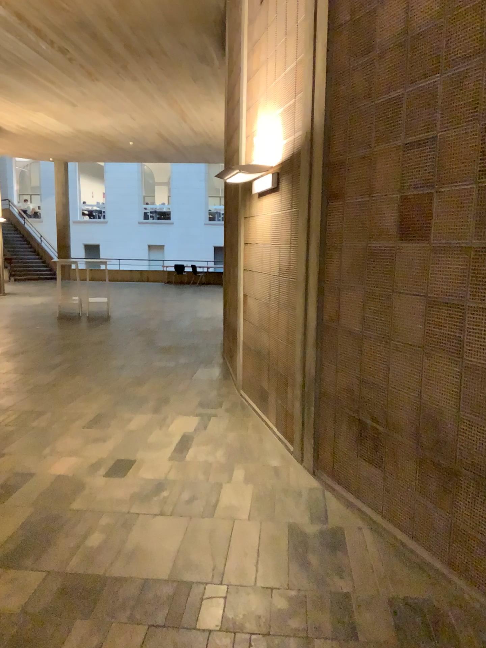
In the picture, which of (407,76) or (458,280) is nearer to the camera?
(458,280)

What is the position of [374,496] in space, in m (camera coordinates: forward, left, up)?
(3.04, -0.73, -0.98)

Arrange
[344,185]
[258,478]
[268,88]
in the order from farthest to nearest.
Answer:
[268,88] → [258,478] → [344,185]

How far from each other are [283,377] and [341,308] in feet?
3.52

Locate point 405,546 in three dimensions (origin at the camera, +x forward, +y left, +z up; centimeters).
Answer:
(276, -82, -115)

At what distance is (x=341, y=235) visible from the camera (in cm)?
327

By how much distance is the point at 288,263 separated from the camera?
160 inches

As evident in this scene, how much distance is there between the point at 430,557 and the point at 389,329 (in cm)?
113

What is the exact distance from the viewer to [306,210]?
371 cm

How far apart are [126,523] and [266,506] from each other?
0.82 meters

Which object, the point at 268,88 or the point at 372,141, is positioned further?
the point at 268,88

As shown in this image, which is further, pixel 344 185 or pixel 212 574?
pixel 344 185

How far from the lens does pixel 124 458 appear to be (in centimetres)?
388

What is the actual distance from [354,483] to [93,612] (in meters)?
1.62

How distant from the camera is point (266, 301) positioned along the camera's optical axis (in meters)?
4.63

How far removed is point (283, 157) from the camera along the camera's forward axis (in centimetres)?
398

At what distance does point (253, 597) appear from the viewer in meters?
2.40

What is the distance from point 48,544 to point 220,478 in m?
1.19

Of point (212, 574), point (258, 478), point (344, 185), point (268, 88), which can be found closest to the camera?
point (212, 574)

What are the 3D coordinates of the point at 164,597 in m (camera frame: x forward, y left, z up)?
(2.39, 0.35, -1.22)

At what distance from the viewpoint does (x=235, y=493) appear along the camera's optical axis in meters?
3.40

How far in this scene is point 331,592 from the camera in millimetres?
2447

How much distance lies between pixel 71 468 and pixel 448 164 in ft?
9.81
